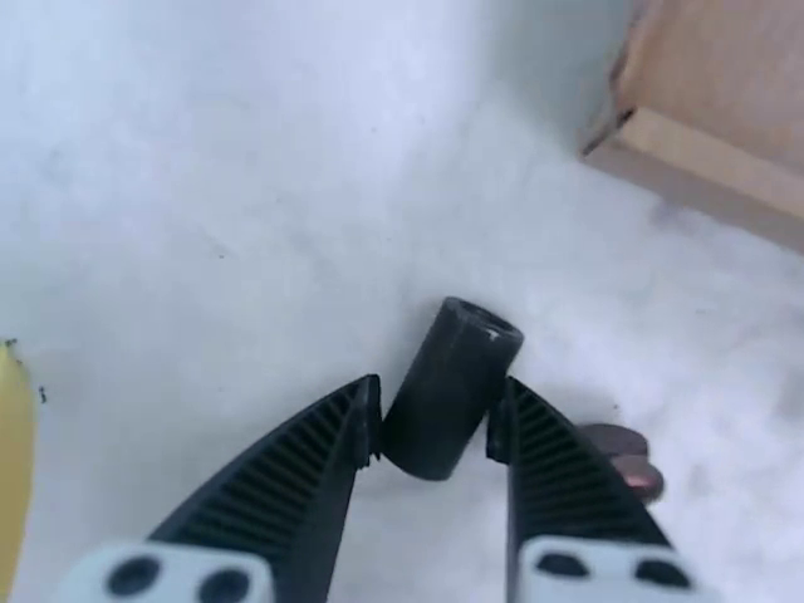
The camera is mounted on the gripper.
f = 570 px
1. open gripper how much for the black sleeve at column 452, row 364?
1.9 centimeters
